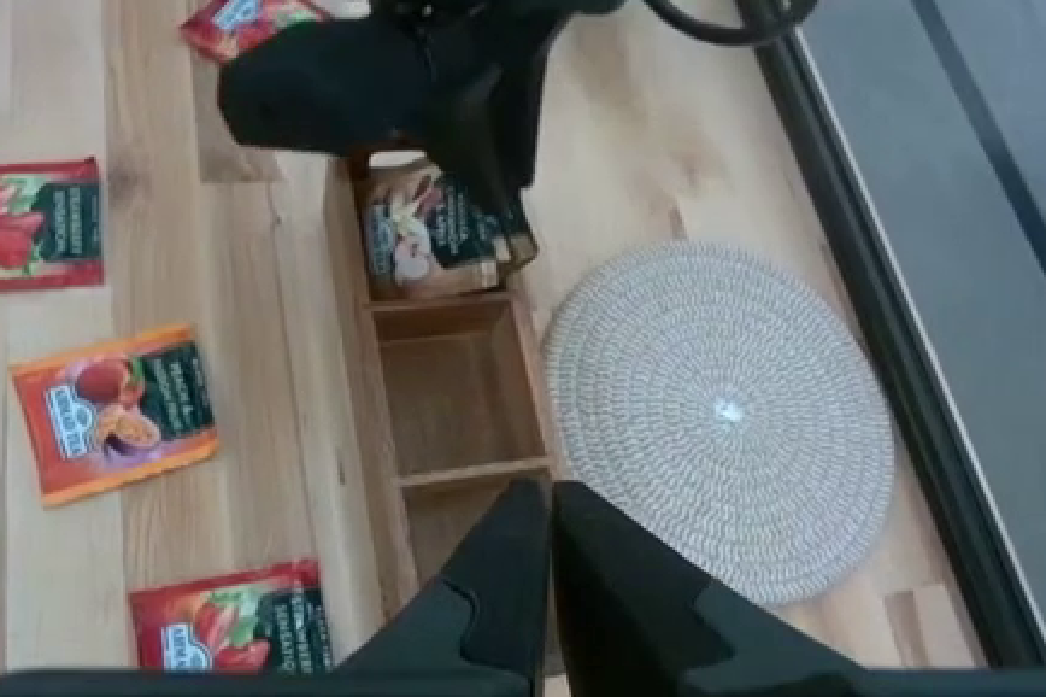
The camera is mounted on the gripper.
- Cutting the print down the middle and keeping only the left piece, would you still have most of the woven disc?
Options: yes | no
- no
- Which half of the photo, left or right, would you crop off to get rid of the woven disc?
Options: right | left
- right
